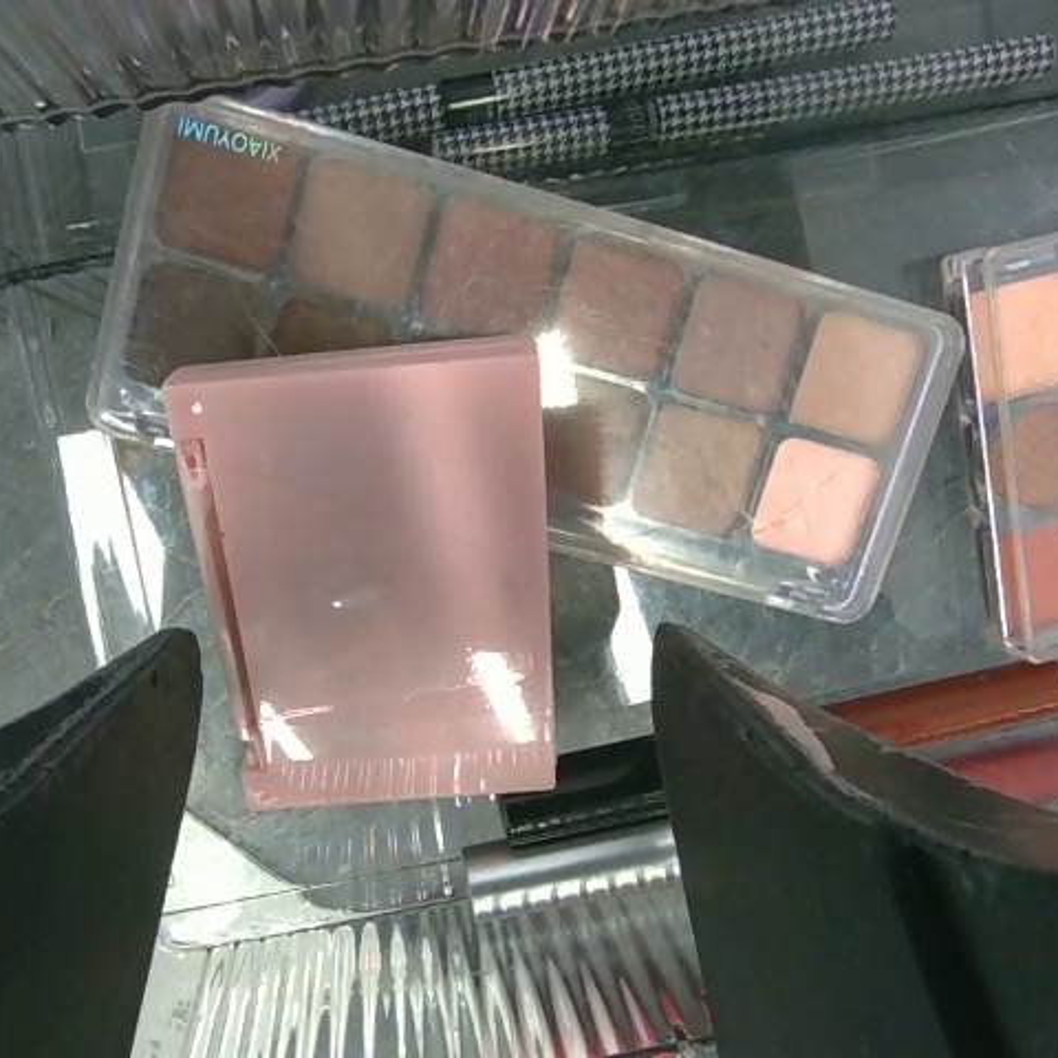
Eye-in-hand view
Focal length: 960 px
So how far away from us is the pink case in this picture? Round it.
0.13 m

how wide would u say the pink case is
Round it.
0.05 m

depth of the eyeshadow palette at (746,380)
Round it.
0.15 m

